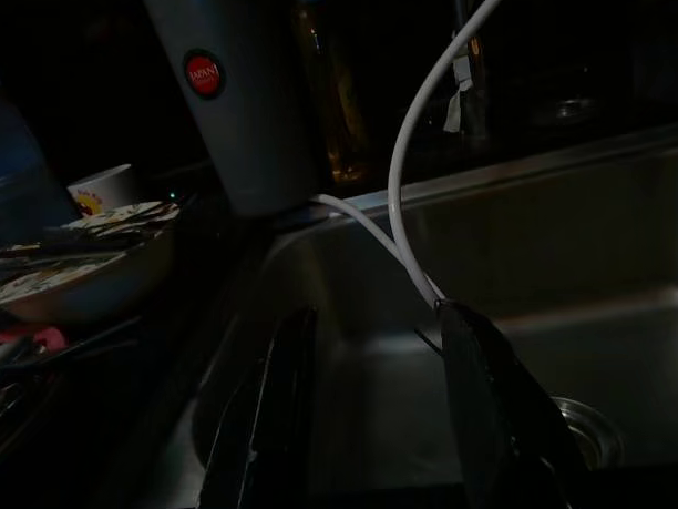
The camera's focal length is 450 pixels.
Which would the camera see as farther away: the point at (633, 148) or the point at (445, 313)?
the point at (633, 148)

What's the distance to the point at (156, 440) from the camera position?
about 25.3 cm

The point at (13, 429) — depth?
about 21.8 cm

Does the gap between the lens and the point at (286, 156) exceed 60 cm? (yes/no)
no

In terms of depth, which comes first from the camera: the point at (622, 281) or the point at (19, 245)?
the point at (19, 245)

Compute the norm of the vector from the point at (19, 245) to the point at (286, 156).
about 26.5 cm

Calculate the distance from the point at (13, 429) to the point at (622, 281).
about 54.9 cm

